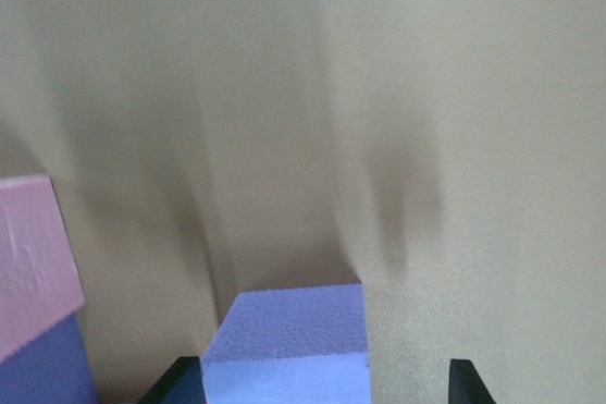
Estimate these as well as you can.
If the goal is to get the pink block at [39, 279] farther from the photo's vertical midline, should I tap its left or right side? right
Between the claim that the pink block at [39, 279] is further left than the purple block at [286, 360] and the claim that the purple block at [286, 360] is further left than the pink block at [39, 279], which is mistaken, the second claim or the first claim? the second claim
Scanning the photo bottom row first and moving up, which gets encountered later, the purple block at [286, 360] or the pink block at [39, 279]? the pink block
